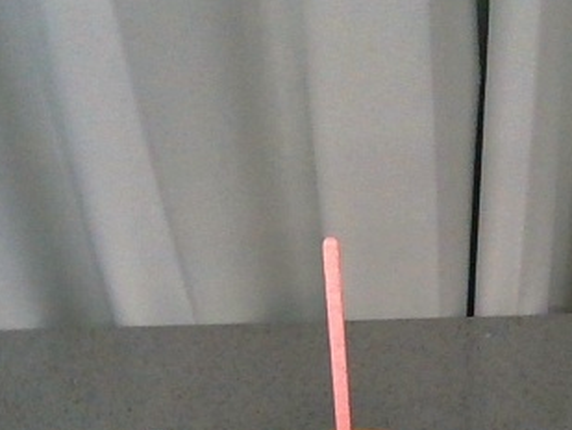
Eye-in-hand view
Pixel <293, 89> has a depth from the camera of 61 centimetres.
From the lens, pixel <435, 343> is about 61 centimetres away.
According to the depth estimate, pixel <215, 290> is 67 centimetres from the camera.
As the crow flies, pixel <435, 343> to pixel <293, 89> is 24 centimetres.
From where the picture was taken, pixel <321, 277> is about 68 centimetres away.
